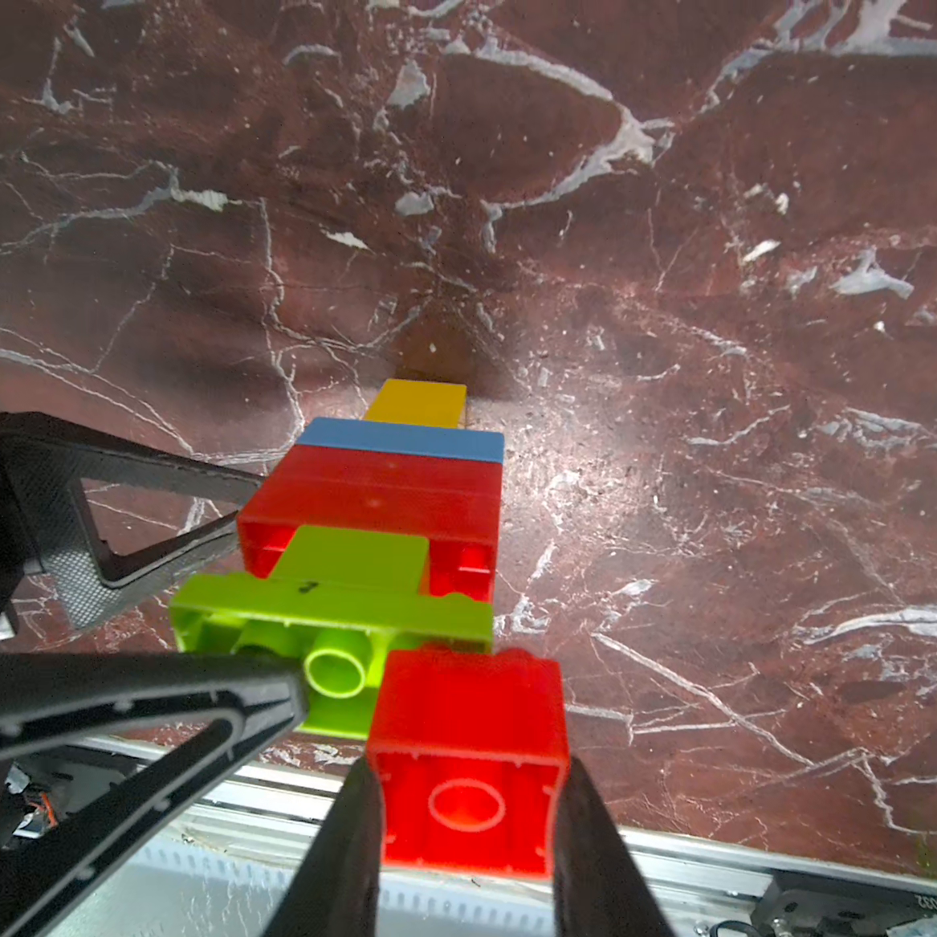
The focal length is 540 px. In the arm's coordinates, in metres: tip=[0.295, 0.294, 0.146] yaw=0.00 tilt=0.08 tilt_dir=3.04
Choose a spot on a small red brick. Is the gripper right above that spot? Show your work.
Small red brick: at (468, 719)
Spot straight below the gripper: (468, 781)
Gap right in the image ≈ 0.000 m
Gap up in the image ≈ 0.014 m
Image right, in the arm's axes = (cos(yaw), sin(yaw)) = (cos(0.00), sin(0.00)) = (1.000, 0.000)
Image up, in the arm's axes = (-sin(yaw), cos(yaw)) = (0.000, 1.000)
Move = gap right × image right + gap up × image up = 0.000 × (1.000, 0.000) + 0.014 × (0.000, 1.000) = (0.000, 0.014) m
Target = tip + move = (0.295, 0.294) + (0.000, 0.014) = (0.295, 0.308) m
Distance to move = √(0.000² + 0.014²) = 0.014 m
Lined up (within 0.02 m)? 0.014 < 0.02, so yes
